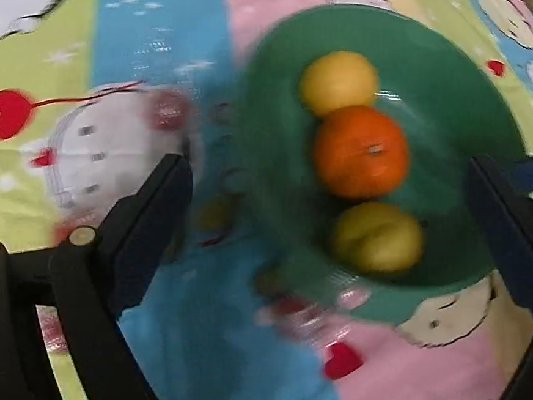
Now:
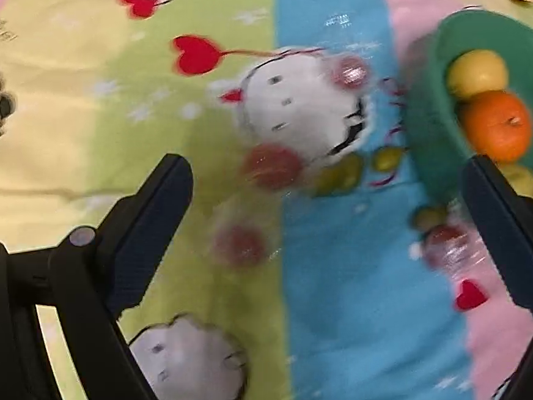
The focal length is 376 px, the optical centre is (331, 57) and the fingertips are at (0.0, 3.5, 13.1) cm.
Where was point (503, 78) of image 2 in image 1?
[370, 83]
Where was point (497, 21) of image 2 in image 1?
[357, 13]
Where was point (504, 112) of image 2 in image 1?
[360, 139]
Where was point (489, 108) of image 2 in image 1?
[342, 134]
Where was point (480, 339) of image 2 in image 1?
out of view
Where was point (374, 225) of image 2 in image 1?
[209, 294]
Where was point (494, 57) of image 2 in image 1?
[355, 59]
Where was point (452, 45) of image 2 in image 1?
[299, 52]
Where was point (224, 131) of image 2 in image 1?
[36, 203]
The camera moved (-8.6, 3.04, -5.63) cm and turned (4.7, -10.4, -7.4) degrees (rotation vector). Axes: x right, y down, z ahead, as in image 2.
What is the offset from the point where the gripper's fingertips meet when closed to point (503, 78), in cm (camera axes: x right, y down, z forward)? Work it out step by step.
In image 1: (370, 83)
Lens distortion: too large to triangulate
Estimated depth ≈ 32.4 cm
Right of the camera ≈ 16.1 cm
Down from the camera ≈ 2.0 cm
Offset = (right, down, depth) − fingertips = (16.1, 2.0, 32.4) − (0.0, 3.5, 13.1) = (16.1, -1.5, 19.3) cm
Would closing now pinch that exact spot? no
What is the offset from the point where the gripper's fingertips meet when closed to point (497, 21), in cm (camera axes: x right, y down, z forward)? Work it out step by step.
In image 1: (357, 13)
Lens distortion: too large to triangulate
Estimated depth ≈ 32.9 cm
Right of the camera ≈ 15.7 cm
Down from the camera ≈ -3.4 cm
Offset = (right, down, depth) − fingertips = (15.7, -3.4, 32.9) − (0.0, 3.5, 13.1) = (15.7, -6.9, 19.8) cm
Would closing now pinch that exact spot? no
